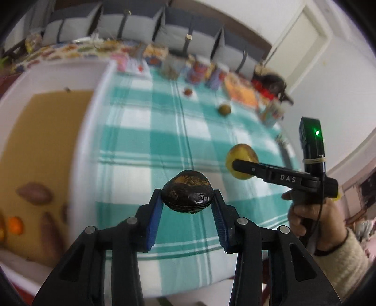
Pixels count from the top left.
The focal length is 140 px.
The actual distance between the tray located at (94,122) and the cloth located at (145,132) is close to 15 cm.
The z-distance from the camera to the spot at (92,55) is 59 cm.
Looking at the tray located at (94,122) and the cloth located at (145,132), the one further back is the cloth.
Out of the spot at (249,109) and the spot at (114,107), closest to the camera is the spot at (114,107).
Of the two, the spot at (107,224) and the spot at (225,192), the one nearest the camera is the spot at (107,224).
